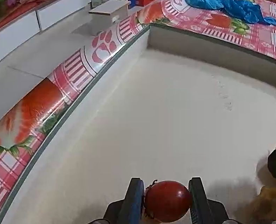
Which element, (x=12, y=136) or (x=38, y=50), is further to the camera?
(x=38, y=50)

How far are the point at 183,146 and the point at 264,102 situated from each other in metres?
0.118

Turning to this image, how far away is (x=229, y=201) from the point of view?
14.5 cm

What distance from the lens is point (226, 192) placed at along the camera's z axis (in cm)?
14.9

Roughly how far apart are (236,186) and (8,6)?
5.493 feet

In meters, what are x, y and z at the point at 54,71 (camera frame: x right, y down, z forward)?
(-0.081, -0.040, 0.197)

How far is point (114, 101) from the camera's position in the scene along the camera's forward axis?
21.9cm

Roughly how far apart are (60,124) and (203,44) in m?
0.197

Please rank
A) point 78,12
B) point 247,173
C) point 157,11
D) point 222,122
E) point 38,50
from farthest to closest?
point 78,12, point 38,50, point 157,11, point 222,122, point 247,173

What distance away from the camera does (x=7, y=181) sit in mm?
153

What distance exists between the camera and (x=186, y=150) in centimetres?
17.8

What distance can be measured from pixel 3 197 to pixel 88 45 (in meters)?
0.173

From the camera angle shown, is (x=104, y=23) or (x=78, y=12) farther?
(x=78, y=12)

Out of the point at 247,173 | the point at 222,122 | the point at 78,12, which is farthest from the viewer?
the point at 78,12

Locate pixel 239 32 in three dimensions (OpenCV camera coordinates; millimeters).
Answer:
(182, -152, 351)

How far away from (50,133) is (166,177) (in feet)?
0.311

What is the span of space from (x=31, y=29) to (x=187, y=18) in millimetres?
1371

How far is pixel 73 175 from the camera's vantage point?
0.163 m

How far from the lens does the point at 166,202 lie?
0.353 feet

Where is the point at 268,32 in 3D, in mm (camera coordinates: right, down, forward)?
(262, -173, 369)

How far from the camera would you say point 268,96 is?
225 mm

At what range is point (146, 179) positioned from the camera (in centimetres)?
16.0

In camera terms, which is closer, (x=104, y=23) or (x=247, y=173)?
(x=247, y=173)
